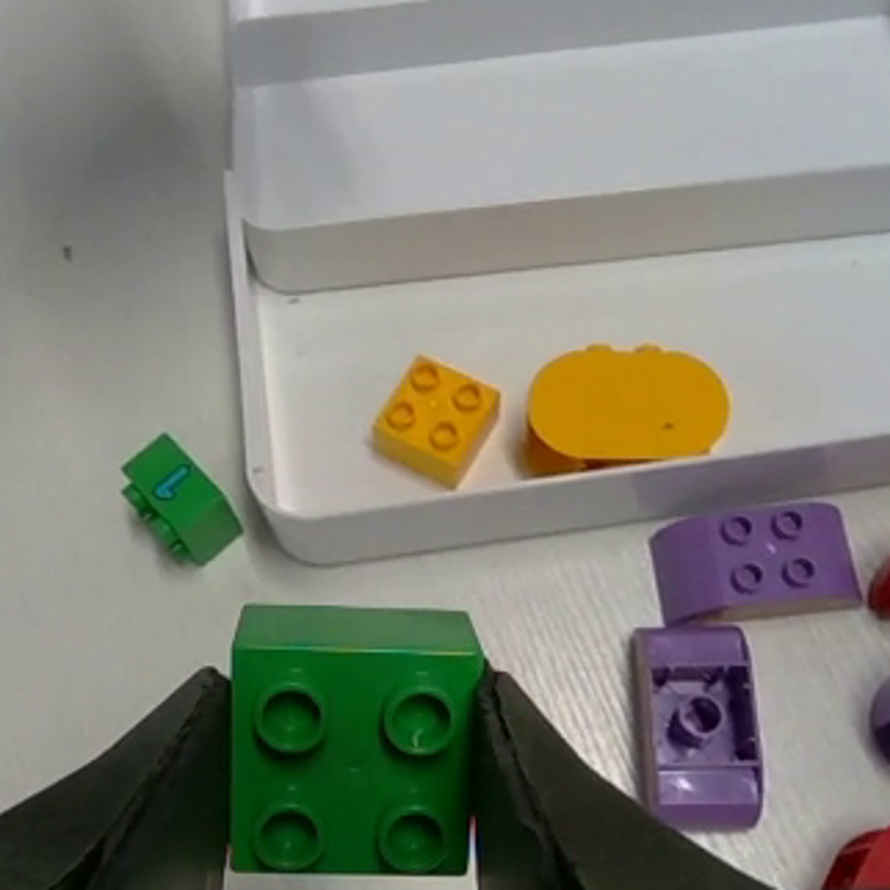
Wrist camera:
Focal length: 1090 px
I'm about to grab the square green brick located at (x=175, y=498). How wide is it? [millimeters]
The square green brick located at (x=175, y=498): about 25 mm.
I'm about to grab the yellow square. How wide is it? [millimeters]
The yellow square: about 33 mm.
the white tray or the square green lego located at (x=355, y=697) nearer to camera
That would be the square green lego.
